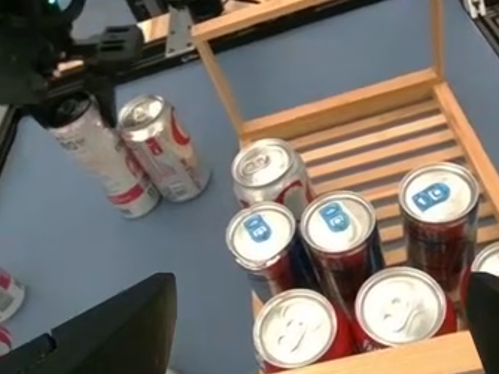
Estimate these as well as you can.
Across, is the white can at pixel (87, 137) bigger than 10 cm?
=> no
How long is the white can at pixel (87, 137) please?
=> 16.1 cm
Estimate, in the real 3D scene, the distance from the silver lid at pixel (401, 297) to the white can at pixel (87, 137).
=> 38.5 cm
